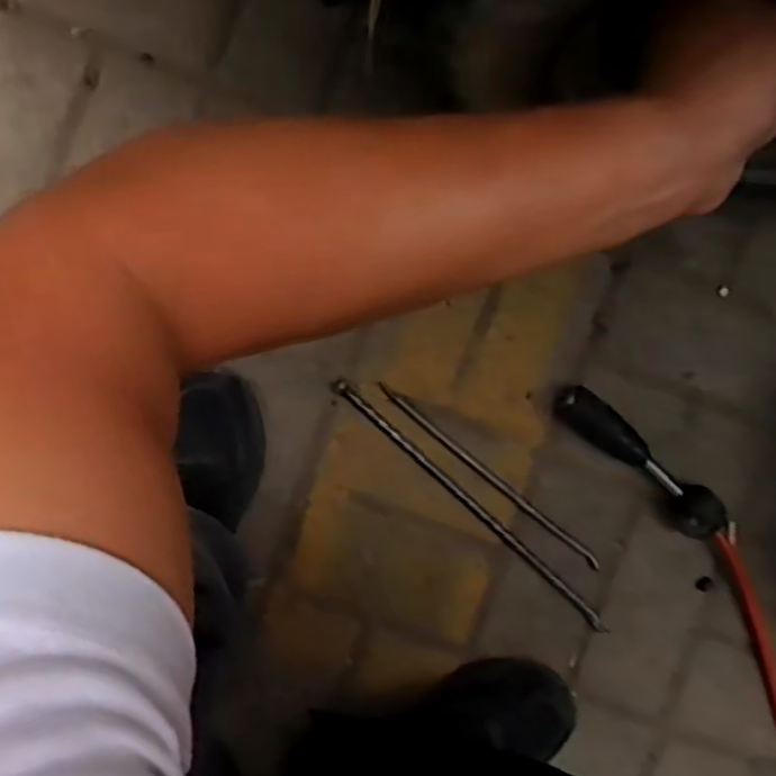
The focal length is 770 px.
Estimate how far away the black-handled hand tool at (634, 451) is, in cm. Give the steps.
Opposite edges: (562, 386), (733, 542)
Real size across the line of sight ≈ 20.0 cm
Size in pixels = √((733 - 562)² + (542 - 386)²) = 231 px
Distance = focal length · real size / size in pixels = 770 · 20.0 / 231 = 66.7 cm
